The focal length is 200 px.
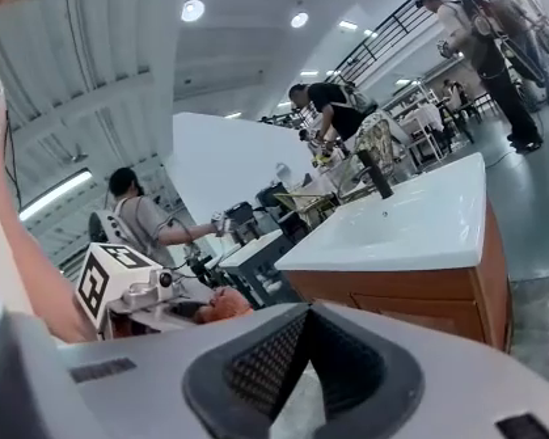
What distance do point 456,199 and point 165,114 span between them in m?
3.052

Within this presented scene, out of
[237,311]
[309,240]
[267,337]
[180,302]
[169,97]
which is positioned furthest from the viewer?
[169,97]

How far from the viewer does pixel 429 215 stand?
296 mm

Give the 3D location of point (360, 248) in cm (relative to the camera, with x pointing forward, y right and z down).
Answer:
(37.6, 17.4, 6.1)

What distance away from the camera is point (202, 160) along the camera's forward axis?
3815 millimetres

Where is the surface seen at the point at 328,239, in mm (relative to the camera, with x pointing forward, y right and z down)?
(584, 162, 61)

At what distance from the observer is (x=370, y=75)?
4276 mm

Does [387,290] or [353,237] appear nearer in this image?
[387,290]

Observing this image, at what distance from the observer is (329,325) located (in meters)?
0.084

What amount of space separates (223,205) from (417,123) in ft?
11.399

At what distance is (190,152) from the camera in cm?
372.7

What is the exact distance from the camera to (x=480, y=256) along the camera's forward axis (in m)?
0.157

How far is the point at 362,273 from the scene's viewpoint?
34.6cm

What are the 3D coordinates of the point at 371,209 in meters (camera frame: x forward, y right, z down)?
(0.561, 0.298, -0.031)

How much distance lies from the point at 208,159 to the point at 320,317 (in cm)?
420.6

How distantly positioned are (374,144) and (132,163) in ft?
12.737

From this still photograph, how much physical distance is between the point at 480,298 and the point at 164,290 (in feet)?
1.315

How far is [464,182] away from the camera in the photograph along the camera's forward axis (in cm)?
28.6

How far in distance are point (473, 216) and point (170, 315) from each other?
0.397 m

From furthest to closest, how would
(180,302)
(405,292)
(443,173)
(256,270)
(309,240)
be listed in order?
(256,270)
(309,240)
(443,173)
(405,292)
(180,302)

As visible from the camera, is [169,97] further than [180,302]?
Yes

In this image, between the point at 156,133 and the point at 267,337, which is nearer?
the point at 267,337

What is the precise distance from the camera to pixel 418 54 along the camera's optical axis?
3102mm
